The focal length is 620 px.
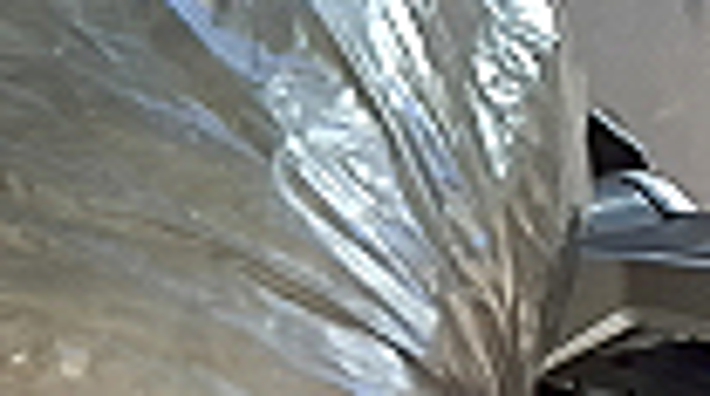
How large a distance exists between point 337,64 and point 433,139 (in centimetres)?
2.9

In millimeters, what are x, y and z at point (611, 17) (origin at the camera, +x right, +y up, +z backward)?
(200, 142, -502)

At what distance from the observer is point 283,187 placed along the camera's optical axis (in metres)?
0.132

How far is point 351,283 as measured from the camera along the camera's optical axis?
129 mm

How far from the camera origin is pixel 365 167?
0.454 feet

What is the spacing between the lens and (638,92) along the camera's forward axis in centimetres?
50.8

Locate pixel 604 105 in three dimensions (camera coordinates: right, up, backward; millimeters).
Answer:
(192, 72, -496)

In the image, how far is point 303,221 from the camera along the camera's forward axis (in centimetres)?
13.0

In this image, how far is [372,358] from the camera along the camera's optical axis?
0.407 ft

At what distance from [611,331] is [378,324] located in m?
0.152

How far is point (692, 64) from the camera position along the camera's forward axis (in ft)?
1.752

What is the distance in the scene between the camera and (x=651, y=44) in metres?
0.516

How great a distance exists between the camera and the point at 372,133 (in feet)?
0.466

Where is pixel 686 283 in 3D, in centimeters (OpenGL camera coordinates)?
(11.2, -2.9, -22.0)
